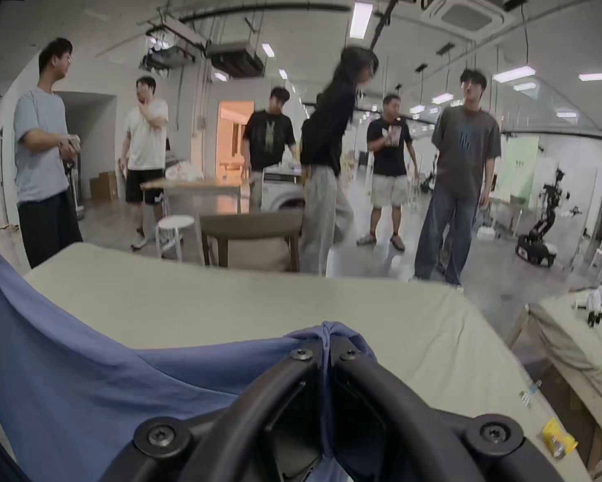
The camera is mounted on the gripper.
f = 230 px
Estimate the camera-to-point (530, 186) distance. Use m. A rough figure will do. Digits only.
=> 2.9
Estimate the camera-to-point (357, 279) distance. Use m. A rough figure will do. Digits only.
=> 0.9
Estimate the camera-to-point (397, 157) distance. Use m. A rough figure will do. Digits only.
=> 2.3
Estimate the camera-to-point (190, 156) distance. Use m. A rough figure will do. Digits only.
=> 5.9
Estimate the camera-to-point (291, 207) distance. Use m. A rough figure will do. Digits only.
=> 1.9
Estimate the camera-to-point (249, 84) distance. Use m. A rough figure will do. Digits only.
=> 5.7
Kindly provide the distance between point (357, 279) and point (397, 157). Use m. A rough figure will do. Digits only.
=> 2.0
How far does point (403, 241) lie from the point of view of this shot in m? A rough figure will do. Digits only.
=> 3.0
